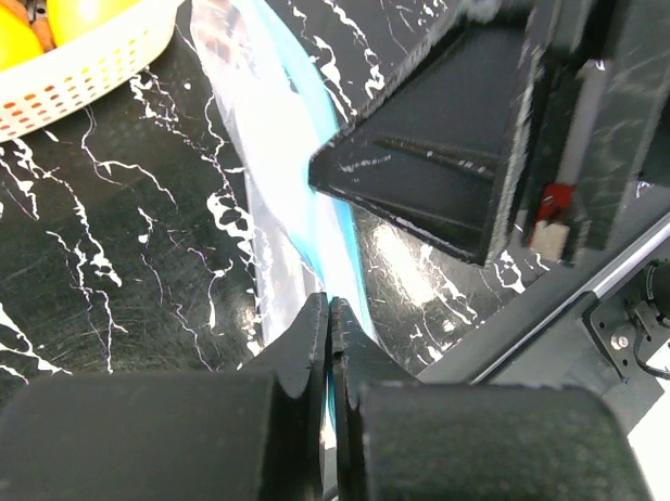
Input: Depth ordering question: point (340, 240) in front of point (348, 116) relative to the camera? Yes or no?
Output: Yes.
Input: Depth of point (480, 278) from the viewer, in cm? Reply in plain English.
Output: The camera's distance to point (480, 278) comes out to 36.9 cm.
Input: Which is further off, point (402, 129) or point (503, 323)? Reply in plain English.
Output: In this photo, of point (402, 129) and point (503, 323), the more distant one is point (503, 323).
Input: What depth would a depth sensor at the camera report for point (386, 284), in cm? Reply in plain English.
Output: Looking through the camera, point (386, 284) is about 34.2 cm away.
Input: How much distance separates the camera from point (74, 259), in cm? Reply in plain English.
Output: Looking through the camera, point (74, 259) is about 28.2 cm away.
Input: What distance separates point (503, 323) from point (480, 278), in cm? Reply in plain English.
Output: Measured in 3D, the distance from point (503, 323) to point (480, 278) is 4.4 cm.
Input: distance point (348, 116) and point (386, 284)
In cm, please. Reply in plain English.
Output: Going straight from point (348, 116) to point (386, 284) covers 14.8 cm.
